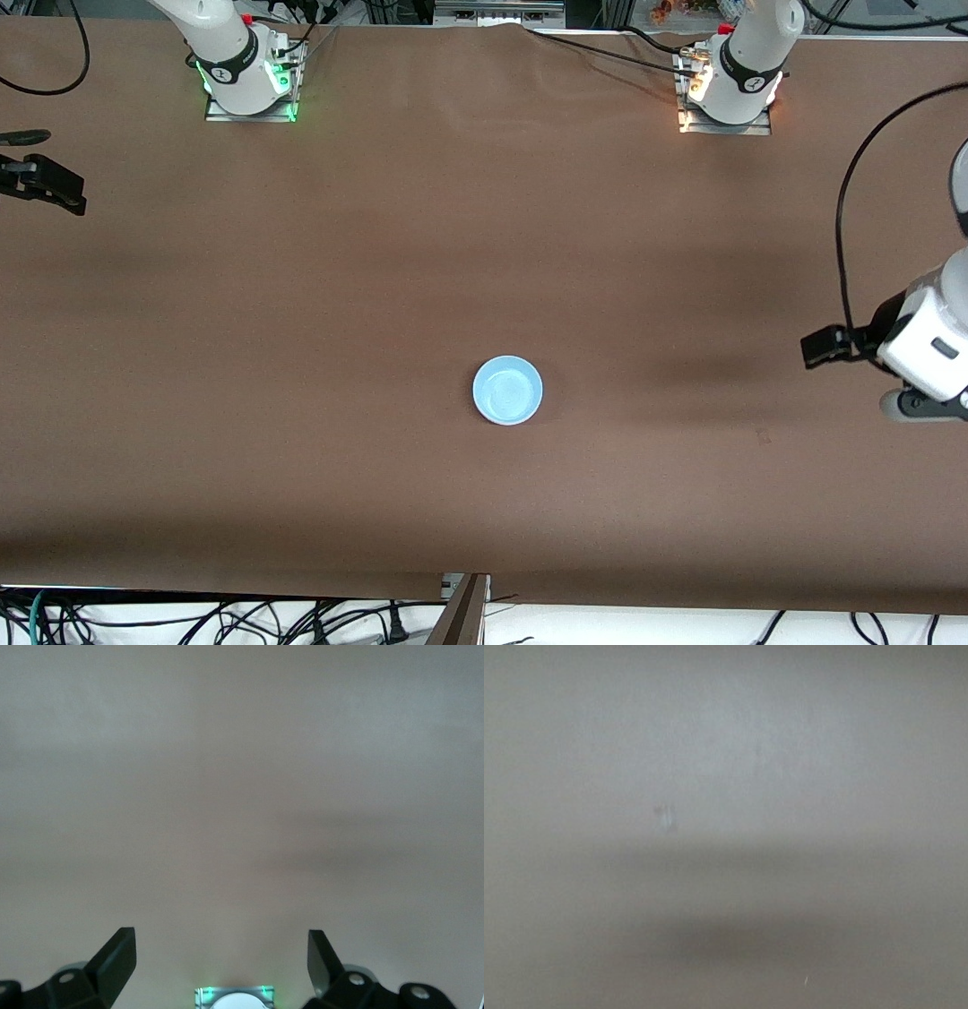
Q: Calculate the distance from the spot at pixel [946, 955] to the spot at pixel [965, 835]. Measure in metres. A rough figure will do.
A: 0.12 meters
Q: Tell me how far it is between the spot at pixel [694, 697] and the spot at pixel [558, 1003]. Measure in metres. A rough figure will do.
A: 0.35 meters
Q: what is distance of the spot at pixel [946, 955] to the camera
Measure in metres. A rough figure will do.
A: 0.52 meters
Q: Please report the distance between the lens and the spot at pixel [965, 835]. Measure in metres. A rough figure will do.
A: 0.51 meters
